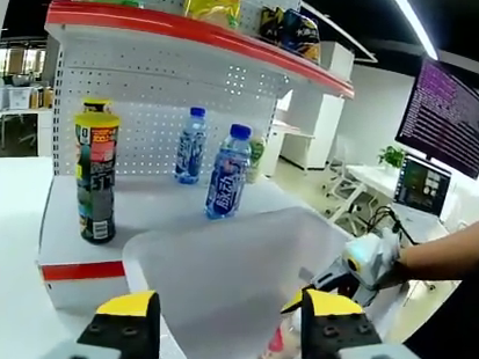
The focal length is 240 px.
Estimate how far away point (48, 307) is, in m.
0.341
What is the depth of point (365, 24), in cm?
303.2
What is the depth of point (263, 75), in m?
0.753
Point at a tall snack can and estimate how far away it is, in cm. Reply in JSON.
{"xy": [96, 127], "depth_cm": 28.7}
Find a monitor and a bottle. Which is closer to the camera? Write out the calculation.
Monitor: pixel (423, 184), depth ≈ 81.8 cm
Bottle: pixel (233, 159), depth ≈ 46.4 cm
Comparison: 46.4 < 81.8
Closer: bottle
